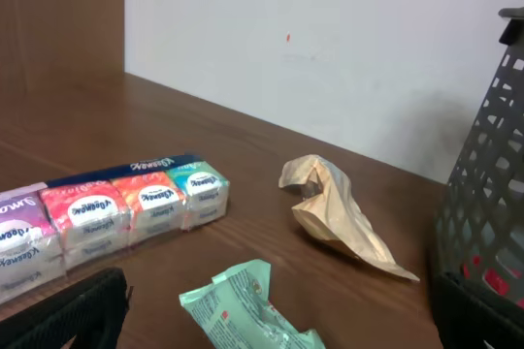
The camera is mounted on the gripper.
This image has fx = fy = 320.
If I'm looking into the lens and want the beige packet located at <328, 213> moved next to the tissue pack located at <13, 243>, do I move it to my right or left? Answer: right
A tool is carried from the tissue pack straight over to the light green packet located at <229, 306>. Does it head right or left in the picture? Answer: right
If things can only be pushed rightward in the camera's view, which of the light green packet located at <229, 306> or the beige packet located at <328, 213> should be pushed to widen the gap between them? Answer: the beige packet
